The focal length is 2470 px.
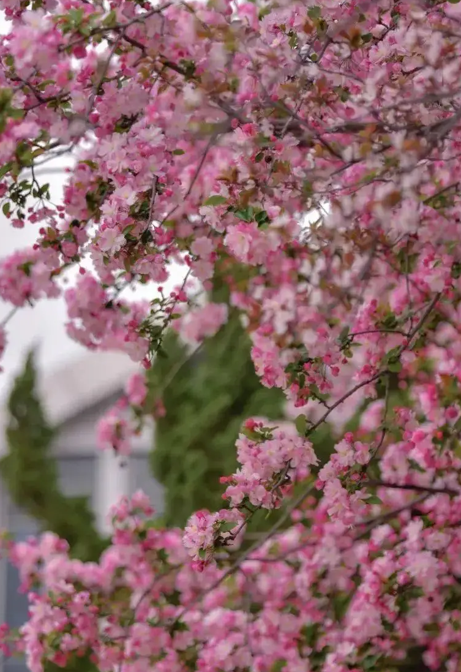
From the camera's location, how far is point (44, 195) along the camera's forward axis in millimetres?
6086

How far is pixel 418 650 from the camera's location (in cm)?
1187

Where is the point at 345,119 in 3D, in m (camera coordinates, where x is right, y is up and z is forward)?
(0.33, 0.62, 7.01)

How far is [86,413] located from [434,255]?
38.3 ft

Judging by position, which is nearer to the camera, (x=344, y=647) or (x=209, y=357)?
(x=344, y=647)

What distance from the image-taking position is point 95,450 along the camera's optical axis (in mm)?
19186

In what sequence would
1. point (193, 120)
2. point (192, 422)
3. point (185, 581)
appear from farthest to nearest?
point (192, 422)
point (185, 581)
point (193, 120)

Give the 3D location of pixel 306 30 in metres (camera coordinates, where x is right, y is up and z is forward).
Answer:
(0.18, 0.73, 5.90)

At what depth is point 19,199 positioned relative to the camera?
6.07 metres

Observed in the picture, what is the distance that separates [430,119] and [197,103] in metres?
0.92

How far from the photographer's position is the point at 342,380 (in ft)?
28.1

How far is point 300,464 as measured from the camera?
608 centimetres

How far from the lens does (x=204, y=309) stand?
1107 centimetres

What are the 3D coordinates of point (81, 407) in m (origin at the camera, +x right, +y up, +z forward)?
(-1.13, -0.54, 18.79)

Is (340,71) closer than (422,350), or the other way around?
(340,71)

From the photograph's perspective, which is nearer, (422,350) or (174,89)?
(174,89)

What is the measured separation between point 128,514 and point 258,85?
4096 millimetres

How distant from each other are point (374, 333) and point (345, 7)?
5.02ft

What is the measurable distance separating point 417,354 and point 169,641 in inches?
91.6

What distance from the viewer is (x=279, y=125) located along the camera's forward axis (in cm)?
604

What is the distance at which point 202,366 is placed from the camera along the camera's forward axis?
1401 centimetres

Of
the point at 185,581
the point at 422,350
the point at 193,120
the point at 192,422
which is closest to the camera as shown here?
the point at 193,120

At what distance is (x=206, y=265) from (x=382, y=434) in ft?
2.14
